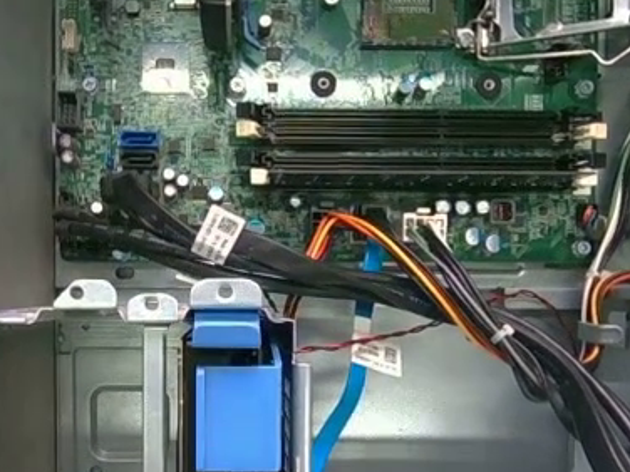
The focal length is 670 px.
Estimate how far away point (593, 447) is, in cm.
21.5
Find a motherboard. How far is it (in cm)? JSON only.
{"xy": [267, 59], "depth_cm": 30.2}
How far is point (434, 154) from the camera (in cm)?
29.5
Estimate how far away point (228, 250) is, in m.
0.236
